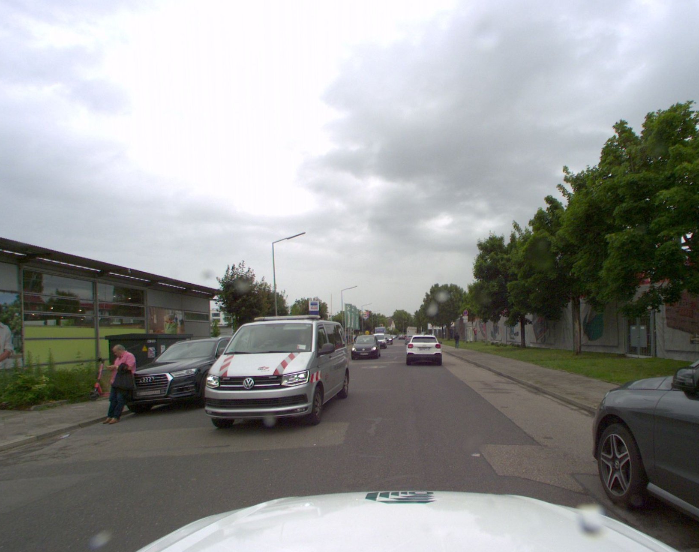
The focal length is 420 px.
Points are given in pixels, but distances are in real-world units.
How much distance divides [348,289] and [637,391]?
59.2 m

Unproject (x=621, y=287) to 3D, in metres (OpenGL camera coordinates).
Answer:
(8.62, -0.34, -12.29)

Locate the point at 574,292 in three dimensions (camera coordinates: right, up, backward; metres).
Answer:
(11.68, -0.79, -20.30)

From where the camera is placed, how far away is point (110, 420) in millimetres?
9317

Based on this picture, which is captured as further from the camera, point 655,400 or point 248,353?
point 248,353

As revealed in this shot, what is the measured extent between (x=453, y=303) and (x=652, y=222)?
61.8 meters

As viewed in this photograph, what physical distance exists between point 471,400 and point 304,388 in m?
4.28

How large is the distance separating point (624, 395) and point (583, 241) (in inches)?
507

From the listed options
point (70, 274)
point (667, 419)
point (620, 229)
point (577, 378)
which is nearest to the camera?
point (667, 419)

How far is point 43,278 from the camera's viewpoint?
21103 mm

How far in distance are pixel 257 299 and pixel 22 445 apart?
68.9 ft

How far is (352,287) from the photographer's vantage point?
204ft

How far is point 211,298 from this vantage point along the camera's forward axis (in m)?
31.7

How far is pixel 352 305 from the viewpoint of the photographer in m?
72.6

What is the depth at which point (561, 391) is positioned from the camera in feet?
32.8

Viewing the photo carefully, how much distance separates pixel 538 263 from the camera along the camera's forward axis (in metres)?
20.2

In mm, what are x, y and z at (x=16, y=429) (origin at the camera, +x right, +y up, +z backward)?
(-6511, -3049, -8682)

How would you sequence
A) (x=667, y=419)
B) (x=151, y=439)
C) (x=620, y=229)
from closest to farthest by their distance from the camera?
1. (x=667, y=419)
2. (x=151, y=439)
3. (x=620, y=229)

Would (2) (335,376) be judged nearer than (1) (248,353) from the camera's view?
No

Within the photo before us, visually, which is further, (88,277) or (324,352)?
(88,277)

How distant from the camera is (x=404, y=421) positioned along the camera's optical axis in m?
7.01

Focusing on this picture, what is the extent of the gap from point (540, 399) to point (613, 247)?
17.3 feet

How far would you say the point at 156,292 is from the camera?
25524 mm
